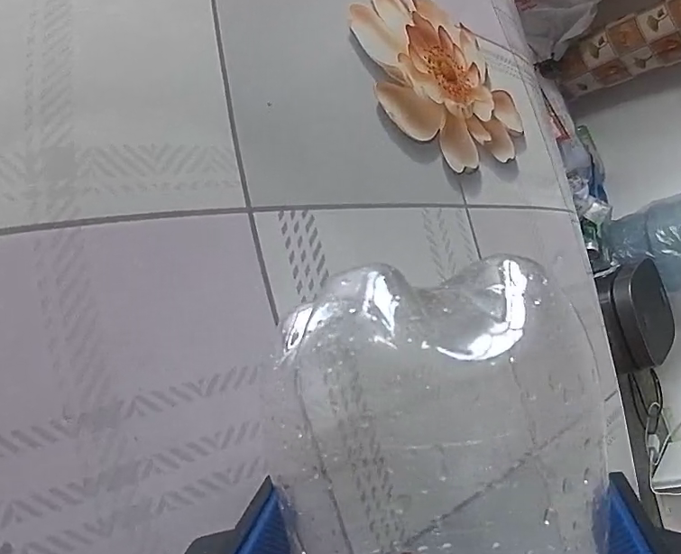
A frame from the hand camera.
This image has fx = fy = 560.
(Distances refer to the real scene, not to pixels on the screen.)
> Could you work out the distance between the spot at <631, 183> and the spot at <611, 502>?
170.3 centimetres
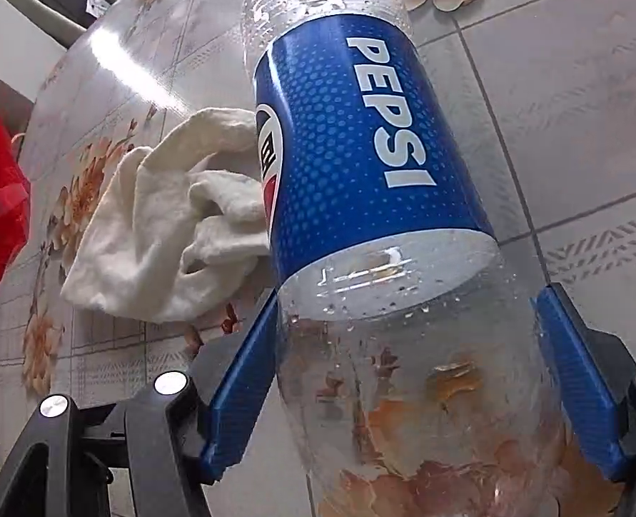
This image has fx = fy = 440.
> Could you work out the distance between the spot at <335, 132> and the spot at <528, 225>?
7.7 centimetres
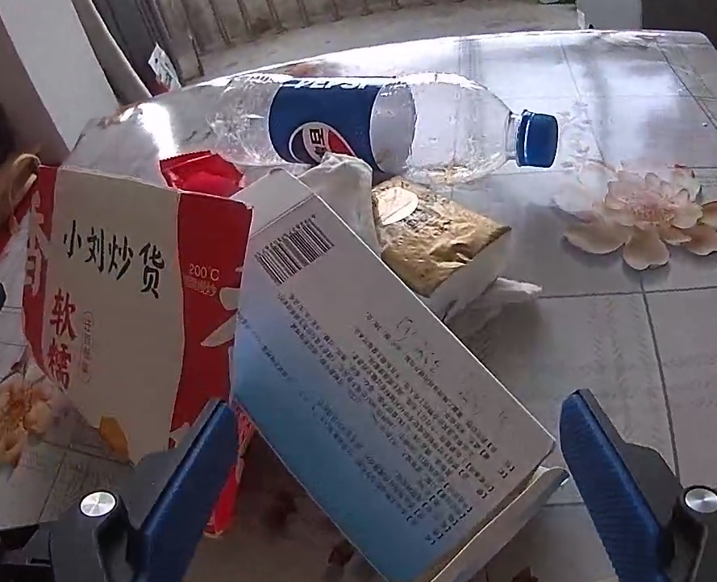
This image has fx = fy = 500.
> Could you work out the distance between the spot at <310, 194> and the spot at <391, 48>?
34.0 centimetres
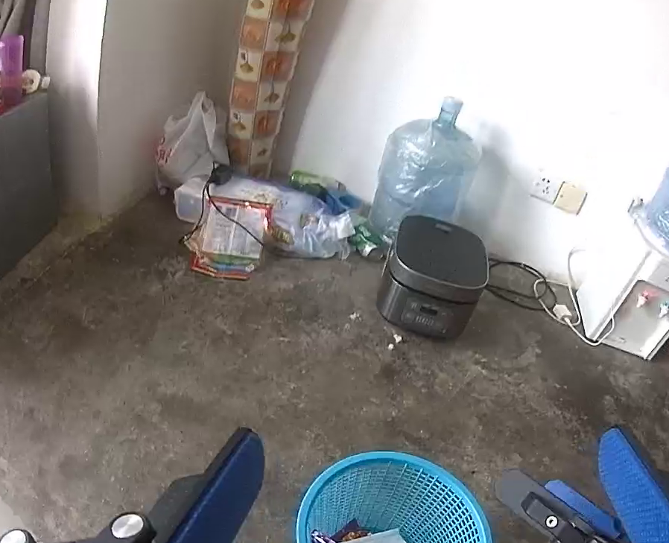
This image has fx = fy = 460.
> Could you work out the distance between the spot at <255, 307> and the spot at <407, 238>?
39.7 centimetres
